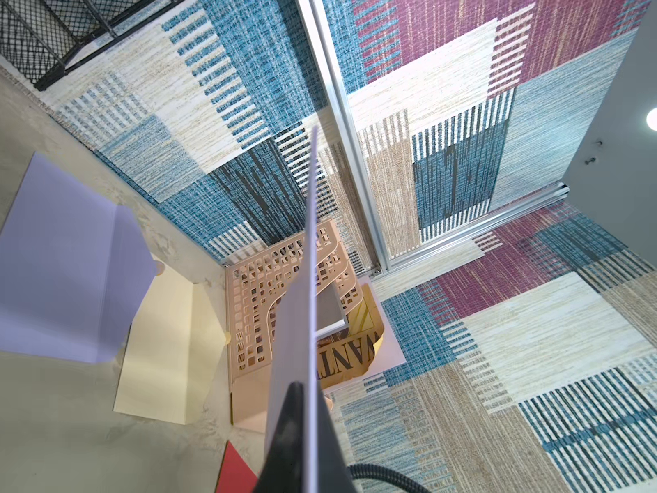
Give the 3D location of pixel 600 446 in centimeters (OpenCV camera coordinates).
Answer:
(51.8, 35.7, 58.1)

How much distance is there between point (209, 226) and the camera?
1.869 feet

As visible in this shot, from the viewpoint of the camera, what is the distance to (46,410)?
8.85 inches

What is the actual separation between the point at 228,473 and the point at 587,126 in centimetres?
101.6

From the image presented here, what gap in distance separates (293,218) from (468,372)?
0.554m

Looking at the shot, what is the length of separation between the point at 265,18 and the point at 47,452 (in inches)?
19.45

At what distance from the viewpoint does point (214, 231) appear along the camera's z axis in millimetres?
583

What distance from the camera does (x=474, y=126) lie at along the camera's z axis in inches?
23.61

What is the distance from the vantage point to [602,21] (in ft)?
1.682

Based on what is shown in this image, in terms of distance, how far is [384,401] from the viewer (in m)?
0.739

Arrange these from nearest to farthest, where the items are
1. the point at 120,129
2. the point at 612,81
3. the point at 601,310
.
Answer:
1. the point at 120,129
2. the point at 612,81
3. the point at 601,310

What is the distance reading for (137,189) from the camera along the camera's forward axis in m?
0.456

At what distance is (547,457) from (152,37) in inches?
37.78

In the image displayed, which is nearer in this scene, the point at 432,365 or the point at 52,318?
the point at 52,318

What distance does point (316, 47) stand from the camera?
37.9 centimetres

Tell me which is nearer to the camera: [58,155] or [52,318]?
[52,318]

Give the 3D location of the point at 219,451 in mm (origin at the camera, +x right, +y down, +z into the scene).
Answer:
(-162, 283, 403)

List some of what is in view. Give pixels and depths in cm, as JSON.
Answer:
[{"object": "open lilac envelope", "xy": [54, 273], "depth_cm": 27.3}]
